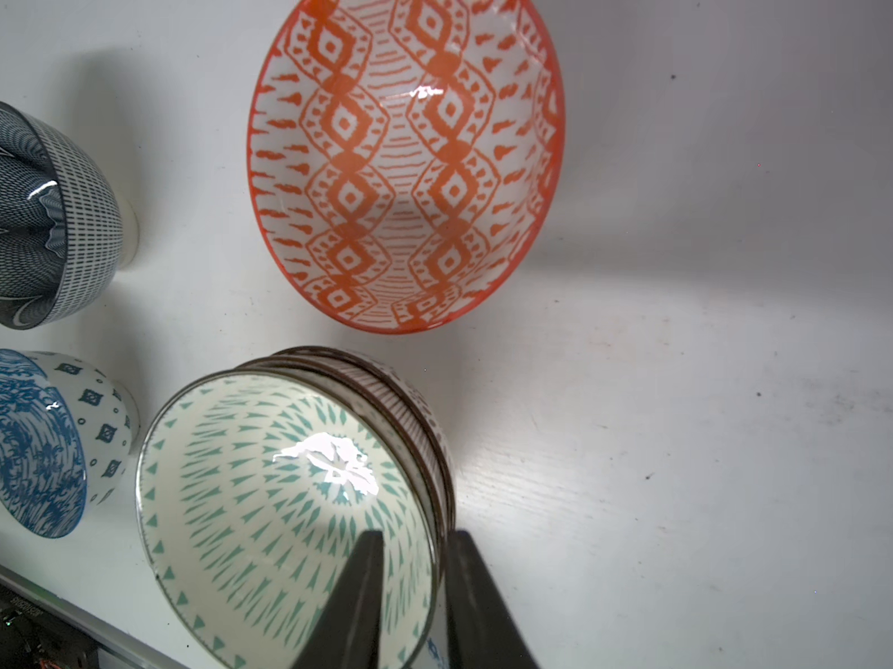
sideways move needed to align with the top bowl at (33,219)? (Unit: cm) I'd say 24.4 cm left.
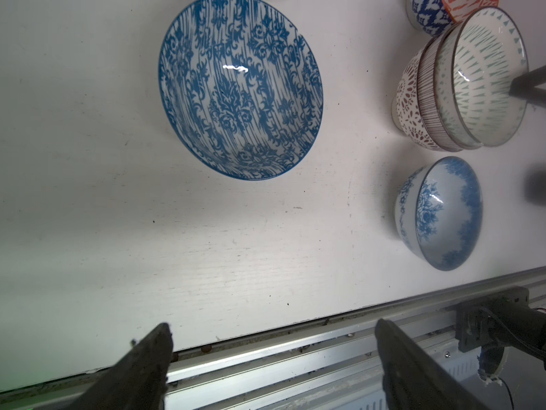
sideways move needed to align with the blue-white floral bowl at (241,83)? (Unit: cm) I'd say 3.2 cm left.
